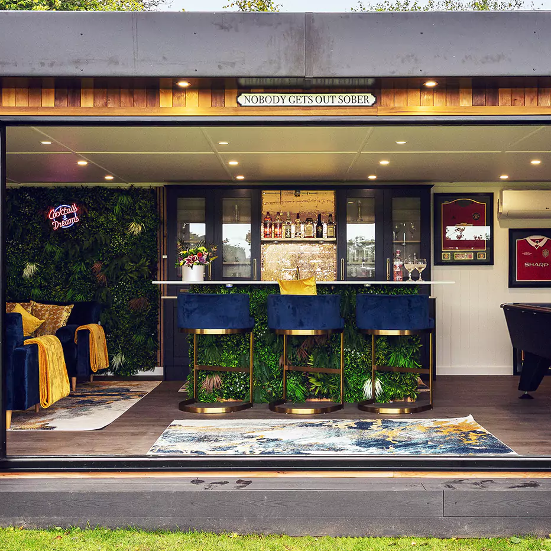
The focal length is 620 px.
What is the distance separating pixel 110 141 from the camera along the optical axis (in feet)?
17.2

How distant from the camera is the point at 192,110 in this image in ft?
12.2

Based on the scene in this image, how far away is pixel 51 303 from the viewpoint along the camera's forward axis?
7.16 meters

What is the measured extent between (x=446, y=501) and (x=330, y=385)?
2.34 metres

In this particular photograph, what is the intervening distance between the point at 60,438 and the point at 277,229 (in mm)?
3964

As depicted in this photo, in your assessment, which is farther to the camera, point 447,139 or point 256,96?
point 447,139

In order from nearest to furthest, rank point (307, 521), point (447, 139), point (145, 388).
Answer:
point (307, 521) → point (447, 139) → point (145, 388)

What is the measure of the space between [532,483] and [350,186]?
4744 mm

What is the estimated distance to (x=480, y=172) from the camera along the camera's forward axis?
22.2 feet

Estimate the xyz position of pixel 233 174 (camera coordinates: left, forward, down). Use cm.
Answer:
(48, 706, -115)

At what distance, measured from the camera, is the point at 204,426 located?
492 centimetres

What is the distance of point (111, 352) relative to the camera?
25.2ft

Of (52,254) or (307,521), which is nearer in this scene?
(307,521)

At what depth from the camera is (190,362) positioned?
255 inches

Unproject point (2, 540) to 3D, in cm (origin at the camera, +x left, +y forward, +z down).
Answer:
(142, 325, 138)

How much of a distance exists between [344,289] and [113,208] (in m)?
3.47

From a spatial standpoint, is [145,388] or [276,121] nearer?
[276,121]

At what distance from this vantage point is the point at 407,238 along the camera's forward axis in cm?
763

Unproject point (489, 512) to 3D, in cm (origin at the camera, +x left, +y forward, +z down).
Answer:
(-117, 336, 130)

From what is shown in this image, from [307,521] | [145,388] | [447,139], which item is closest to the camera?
[307,521]

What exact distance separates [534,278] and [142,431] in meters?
5.41

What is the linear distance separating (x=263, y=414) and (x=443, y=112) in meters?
2.95

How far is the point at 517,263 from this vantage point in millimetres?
7814
